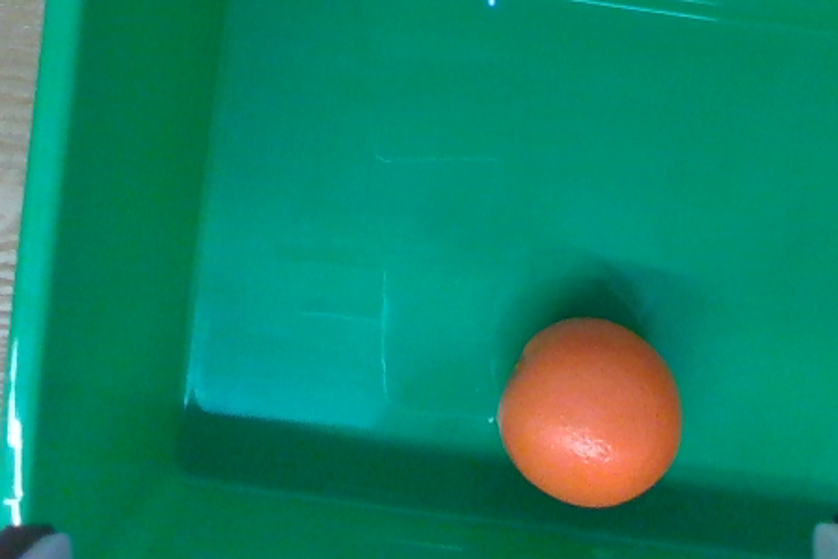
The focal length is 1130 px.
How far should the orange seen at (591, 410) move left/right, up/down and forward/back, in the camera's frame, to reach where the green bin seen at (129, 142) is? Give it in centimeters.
Left: 16.2 cm, up: 10.0 cm and back: 3.1 cm.

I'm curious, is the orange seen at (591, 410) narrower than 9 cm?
Yes.

